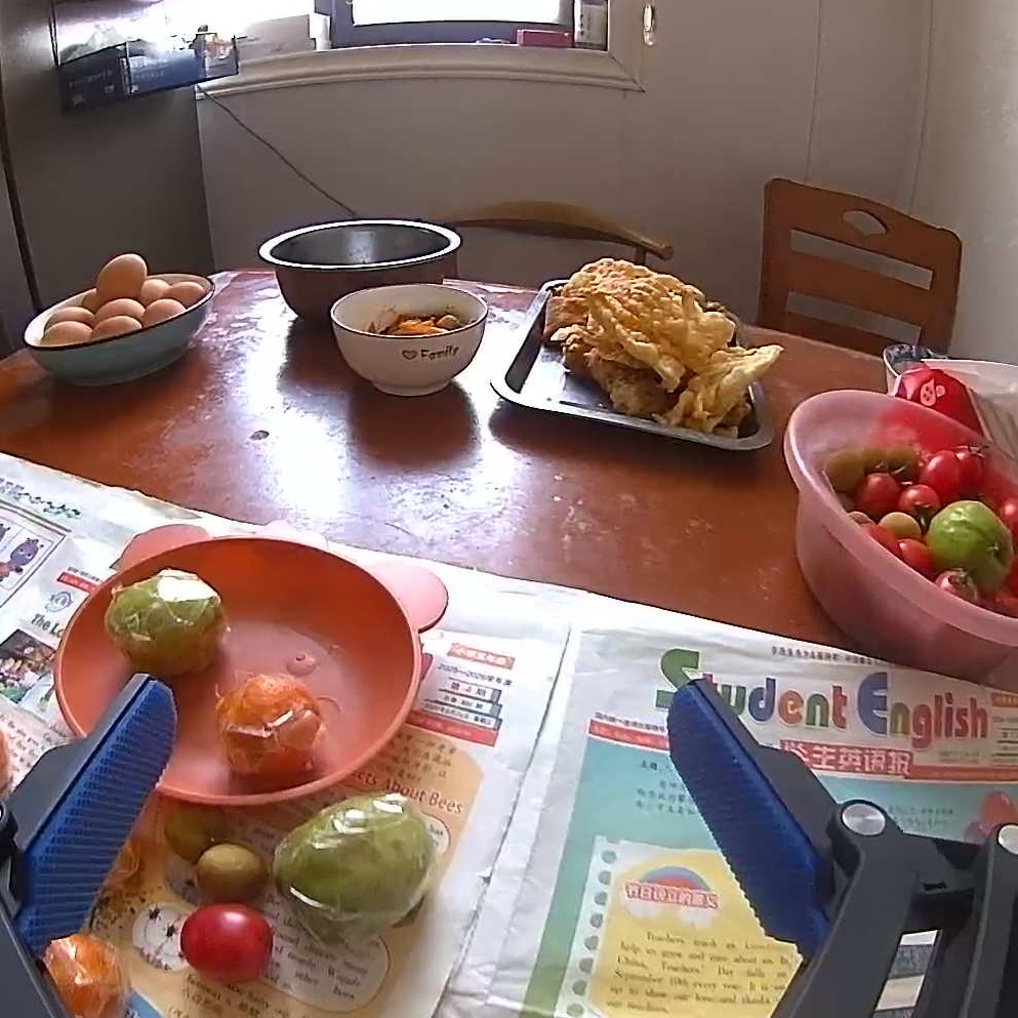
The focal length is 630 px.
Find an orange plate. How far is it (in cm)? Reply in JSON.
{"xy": [327, 621], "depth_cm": 28.0}
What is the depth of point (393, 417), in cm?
43.6
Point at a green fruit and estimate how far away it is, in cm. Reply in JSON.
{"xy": [960, 542], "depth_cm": 20.9}
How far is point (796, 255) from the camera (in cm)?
87.0
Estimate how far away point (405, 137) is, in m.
1.101
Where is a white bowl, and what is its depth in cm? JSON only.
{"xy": [407, 366], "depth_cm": 42.2}
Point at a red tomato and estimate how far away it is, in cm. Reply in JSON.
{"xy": [225, 940], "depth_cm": 15.3}
